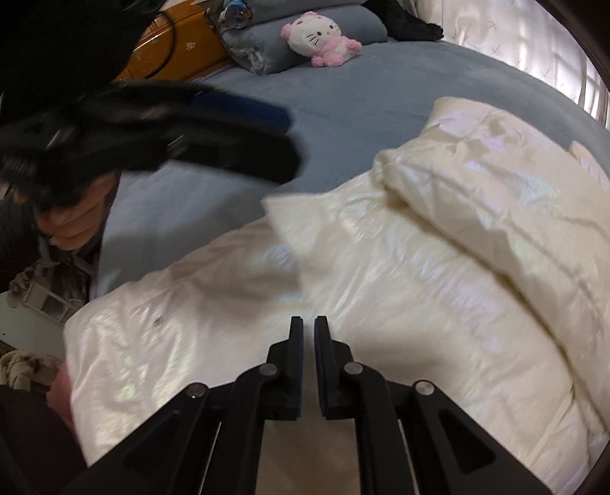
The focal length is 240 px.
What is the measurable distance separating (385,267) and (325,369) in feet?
0.272

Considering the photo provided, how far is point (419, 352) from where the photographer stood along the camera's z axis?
0.110 metres

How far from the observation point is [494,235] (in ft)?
0.331

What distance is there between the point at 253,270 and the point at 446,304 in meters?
0.124

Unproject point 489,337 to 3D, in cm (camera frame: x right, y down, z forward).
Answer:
(10.2, 4.2, 9.7)

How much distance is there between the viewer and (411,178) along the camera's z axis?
0.136 meters

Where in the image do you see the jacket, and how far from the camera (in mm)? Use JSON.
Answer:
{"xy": [419, 266], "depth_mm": 128}

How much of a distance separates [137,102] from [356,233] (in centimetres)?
16.2

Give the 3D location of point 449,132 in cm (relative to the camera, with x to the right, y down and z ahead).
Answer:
(12.7, -11.5, 15.6)

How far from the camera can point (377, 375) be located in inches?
2.83

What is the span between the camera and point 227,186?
0.271 meters

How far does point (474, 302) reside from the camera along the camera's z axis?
104mm

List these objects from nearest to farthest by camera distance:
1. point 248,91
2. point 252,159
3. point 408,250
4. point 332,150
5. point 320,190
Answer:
point 252,159
point 408,250
point 320,190
point 332,150
point 248,91

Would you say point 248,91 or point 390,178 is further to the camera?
point 248,91

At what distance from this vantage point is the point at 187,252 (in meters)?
0.230

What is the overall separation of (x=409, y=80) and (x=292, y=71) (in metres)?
0.364

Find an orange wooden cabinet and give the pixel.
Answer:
(202, 42)

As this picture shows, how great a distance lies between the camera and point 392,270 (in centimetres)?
13.8

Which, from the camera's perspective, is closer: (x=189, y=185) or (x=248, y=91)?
(x=189, y=185)
